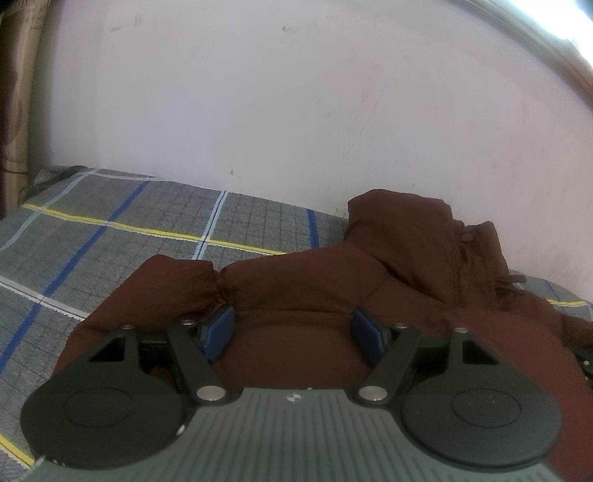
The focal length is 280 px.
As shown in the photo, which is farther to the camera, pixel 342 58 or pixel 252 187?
pixel 252 187

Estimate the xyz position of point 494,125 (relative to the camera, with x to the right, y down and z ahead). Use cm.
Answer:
(25.2, -15.9, 25.6)

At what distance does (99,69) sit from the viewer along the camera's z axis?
25.1cm

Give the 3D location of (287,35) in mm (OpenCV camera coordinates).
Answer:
(-9, -237, 236)

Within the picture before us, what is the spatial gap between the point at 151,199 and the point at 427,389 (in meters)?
0.309

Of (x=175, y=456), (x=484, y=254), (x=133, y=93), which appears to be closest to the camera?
(x=175, y=456)

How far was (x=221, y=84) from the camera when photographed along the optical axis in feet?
0.887

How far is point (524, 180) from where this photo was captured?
28.3 centimetres

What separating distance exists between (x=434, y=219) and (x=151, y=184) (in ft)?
1.042

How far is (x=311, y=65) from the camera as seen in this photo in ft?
0.834

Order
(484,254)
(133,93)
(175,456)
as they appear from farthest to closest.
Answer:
(133,93)
(484,254)
(175,456)

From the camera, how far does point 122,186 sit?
28.7cm

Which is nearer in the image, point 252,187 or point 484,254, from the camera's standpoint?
point 484,254

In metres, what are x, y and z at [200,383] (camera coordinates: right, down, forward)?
(-0.025, 0.035, 0.064)

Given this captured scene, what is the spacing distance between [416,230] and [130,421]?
0.742ft

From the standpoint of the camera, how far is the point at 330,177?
1.053 ft

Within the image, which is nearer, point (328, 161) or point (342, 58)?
point (342, 58)

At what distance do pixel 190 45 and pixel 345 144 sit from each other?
22.5 cm

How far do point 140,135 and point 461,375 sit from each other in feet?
1.311

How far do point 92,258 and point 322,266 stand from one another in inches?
7.37

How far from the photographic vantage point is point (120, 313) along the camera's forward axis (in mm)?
94

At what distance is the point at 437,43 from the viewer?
219 millimetres

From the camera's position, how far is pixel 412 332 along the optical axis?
0.095 meters
